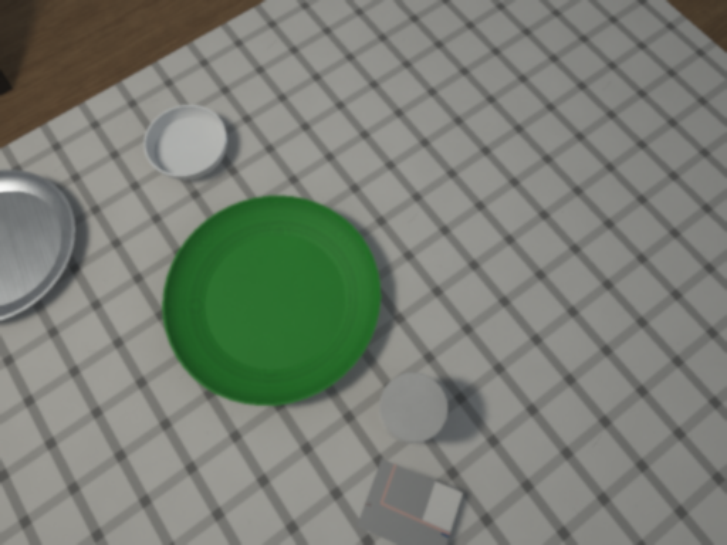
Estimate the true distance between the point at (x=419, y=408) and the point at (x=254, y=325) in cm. 16.2 cm
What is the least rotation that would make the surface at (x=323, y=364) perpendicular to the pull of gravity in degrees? 24 deg
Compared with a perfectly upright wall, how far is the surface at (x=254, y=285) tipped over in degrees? 90 deg
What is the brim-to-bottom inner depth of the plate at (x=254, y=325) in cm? 1.8 cm
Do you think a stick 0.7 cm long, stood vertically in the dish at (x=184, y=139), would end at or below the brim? yes
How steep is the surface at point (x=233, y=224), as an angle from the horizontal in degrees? 28 deg
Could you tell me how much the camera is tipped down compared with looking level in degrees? 72 deg
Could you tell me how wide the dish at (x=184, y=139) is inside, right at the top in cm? 7.5 cm
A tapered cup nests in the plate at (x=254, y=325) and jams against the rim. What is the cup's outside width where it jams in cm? 18.2 cm
